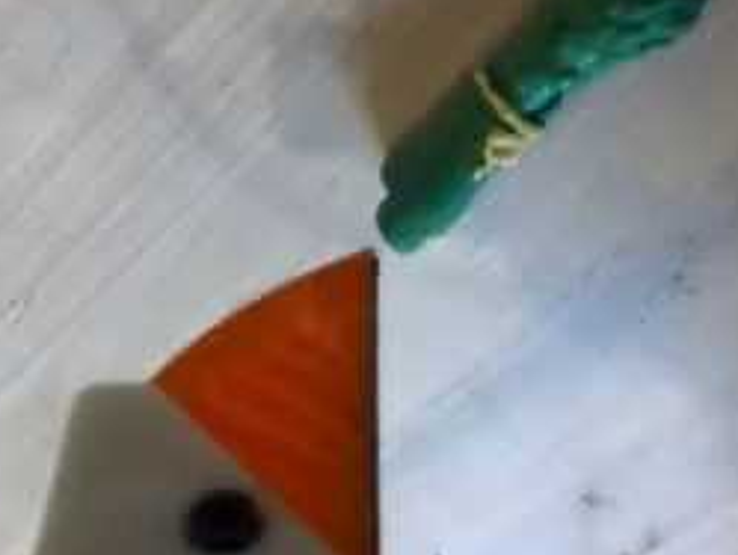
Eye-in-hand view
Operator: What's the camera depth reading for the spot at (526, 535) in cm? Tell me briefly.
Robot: The spot at (526, 535) is at a depth of 35 centimetres.
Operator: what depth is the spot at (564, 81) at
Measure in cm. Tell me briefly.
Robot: The estimated depth of the spot at (564, 81) from the camera is 27 centimetres.
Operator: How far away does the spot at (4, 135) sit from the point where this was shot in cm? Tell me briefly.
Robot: In this image, the depth of the spot at (4, 135) is roughly 32 centimetres.
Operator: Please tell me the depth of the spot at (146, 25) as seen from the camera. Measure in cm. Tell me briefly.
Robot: Relative to the camera, the spot at (146, 25) sits at a depth of 30 centimetres.
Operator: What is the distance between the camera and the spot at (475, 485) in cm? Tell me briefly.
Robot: The range from the camera to the spot at (475, 485) is 35 centimetres.
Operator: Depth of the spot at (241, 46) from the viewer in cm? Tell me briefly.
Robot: The depth of the spot at (241, 46) is 30 centimetres.
